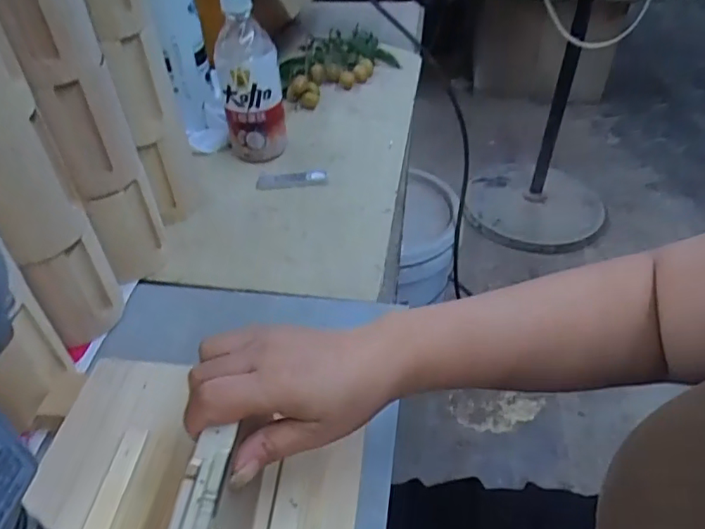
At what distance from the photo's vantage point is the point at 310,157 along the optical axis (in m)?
0.655

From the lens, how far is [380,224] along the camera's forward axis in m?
0.579

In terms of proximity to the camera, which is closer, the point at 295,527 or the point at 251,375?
the point at 251,375

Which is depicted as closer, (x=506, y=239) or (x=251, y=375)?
(x=251, y=375)

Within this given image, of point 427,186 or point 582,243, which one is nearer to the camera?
point 427,186

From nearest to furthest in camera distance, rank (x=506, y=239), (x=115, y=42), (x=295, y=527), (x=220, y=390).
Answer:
(x=220, y=390)
(x=295, y=527)
(x=115, y=42)
(x=506, y=239)

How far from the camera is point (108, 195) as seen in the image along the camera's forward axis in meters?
0.465

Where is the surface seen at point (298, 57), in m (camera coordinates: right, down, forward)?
(-0.077, -0.295, 0.792)

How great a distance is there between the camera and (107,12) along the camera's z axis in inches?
17.21

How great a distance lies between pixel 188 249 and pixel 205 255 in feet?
0.069

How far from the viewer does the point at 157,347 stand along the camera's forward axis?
48.2 cm

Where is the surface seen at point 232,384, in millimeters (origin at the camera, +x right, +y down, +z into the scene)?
(-62, 62, 286)

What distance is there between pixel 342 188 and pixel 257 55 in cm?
16.8

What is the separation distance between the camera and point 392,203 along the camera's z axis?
0.604 m

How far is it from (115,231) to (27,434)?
0.175 meters

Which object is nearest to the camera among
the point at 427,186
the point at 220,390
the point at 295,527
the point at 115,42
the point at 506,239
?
the point at 220,390

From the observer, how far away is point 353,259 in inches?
21.41

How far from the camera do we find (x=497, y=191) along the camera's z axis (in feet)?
5.455

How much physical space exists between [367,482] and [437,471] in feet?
2.619

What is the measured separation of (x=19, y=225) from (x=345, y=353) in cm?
25.4

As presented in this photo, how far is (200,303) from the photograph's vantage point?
51.6 centimetres

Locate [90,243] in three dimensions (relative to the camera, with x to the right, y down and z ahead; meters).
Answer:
(-0.216, -0.018, 0.457)

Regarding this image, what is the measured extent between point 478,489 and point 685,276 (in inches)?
10.59
